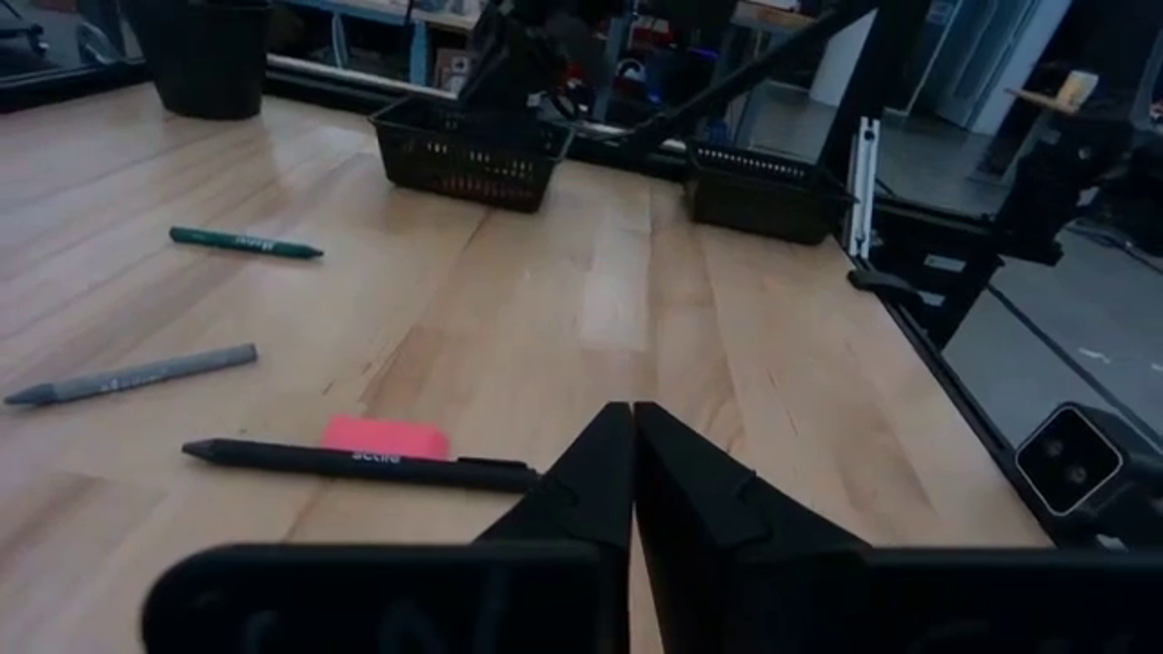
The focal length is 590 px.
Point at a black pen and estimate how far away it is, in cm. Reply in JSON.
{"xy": [466, 473], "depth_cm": 24.1}
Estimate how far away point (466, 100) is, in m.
0.479
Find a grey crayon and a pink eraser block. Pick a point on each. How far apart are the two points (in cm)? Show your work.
Grey crayon: pixel (106, 382), depth ≈ 24.7 cm
Pink eraser block: pixel (357, 435), depth ≈ 24.7 cm
Offset in the image plane ≈ 11.0 cm
Depth offset = 24.7 - 24.7 = 0.0 cm
Total distance = sqrt(offset in the image plane^2 + depth offset^2) = sqrt(11.0^2 + 0.0^2) = 11.0 cm
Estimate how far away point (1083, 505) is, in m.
0.269
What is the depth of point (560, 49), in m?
0.412
